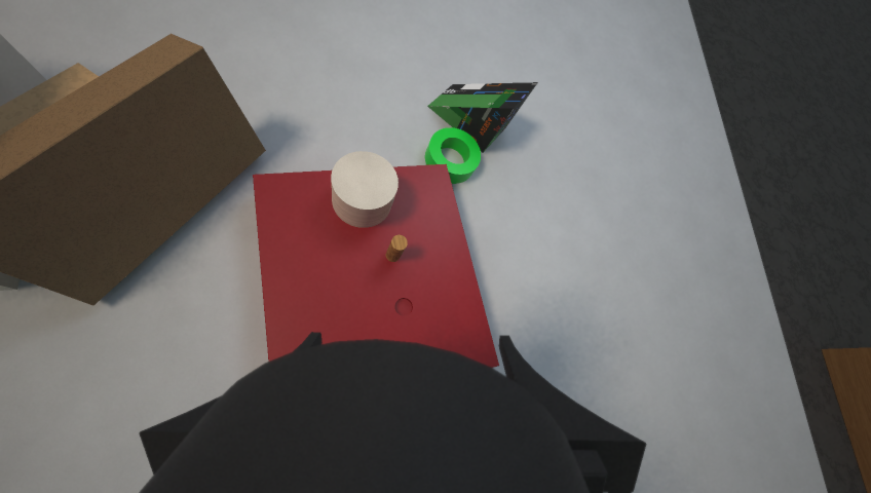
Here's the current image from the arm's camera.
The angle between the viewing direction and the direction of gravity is 25 deg.
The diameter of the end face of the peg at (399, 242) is 1.2 cm.
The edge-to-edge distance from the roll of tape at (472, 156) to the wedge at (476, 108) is 0.9 cm.
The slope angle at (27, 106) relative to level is 0 deg.
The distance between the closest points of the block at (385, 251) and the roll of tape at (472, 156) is 0.3 cm.
